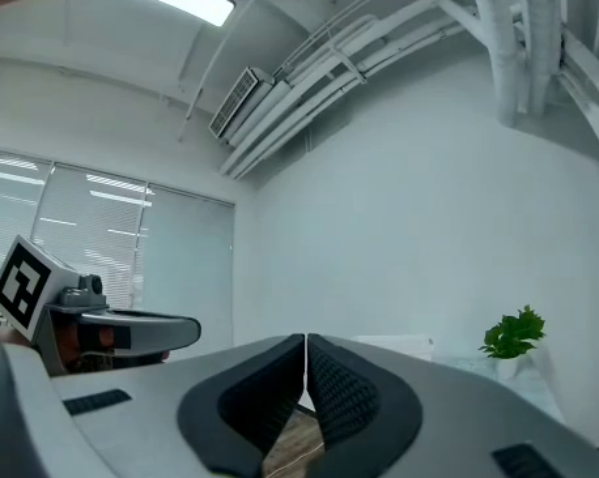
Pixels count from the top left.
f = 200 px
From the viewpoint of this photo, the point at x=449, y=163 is 1.0 meters away.
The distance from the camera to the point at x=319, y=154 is 1.8 meters.
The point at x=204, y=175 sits 2.3 meters from the camera.
